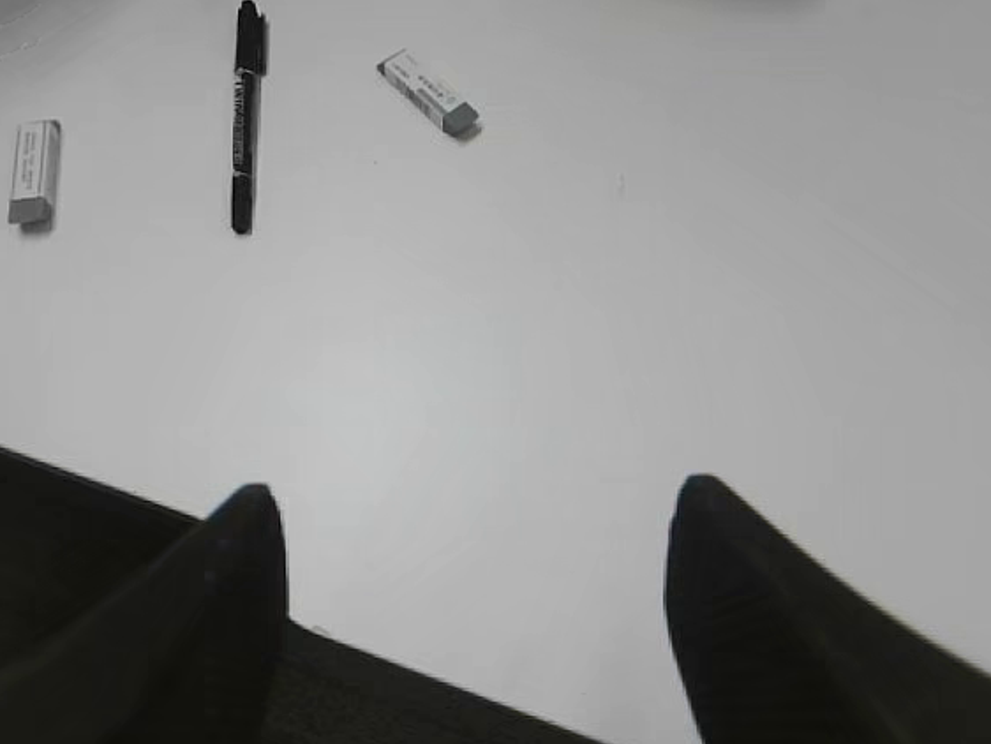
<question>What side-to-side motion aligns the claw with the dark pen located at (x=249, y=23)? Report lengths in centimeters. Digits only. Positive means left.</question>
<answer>11.0</answer>
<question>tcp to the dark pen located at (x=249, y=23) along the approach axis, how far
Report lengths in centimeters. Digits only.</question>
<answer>37.6</answer>
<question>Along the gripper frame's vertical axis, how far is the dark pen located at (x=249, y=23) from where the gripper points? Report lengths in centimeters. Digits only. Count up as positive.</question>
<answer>4.8</answer>
